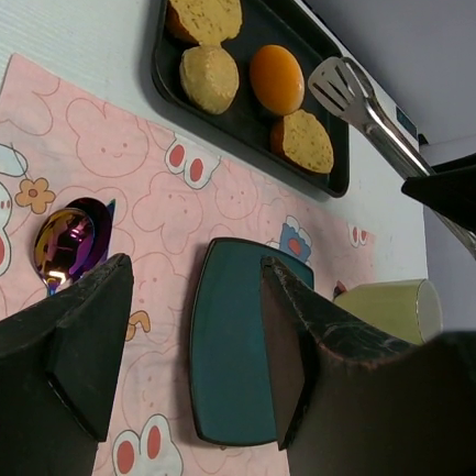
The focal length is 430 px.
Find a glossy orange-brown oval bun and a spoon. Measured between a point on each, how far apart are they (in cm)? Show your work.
Glossy orange-brown oval bun: at (276, 72), depth ~ 47.7 cm
Spoon: at (63, 242), depth ~ 28.3 cm
Gap in the image plane ~ 24.5 cm
Depth gap = 47.7 - 28.3 = 19.4 cm
Straight-line distance = sqrt(gap in the image plane**2 + depth gap**2) = sqrt(24.5**2 + 19.4**2) = 31.3 cm
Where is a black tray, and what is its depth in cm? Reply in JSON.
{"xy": [274, 20], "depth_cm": 56.2}
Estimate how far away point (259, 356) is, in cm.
42.2
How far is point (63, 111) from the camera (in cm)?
32.5
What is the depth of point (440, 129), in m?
0.908
